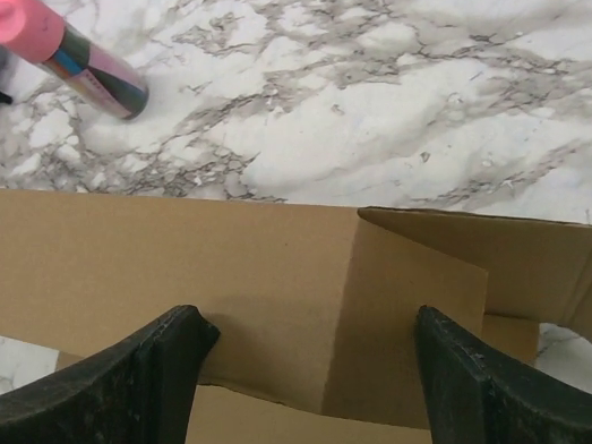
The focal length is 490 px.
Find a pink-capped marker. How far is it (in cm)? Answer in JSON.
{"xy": [26, 26], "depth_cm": 33.7}
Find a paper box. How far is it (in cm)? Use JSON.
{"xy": [50, 269], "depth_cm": 18.0}
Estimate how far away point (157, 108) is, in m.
0.438
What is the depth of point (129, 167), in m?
0.435
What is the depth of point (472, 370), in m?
0.092
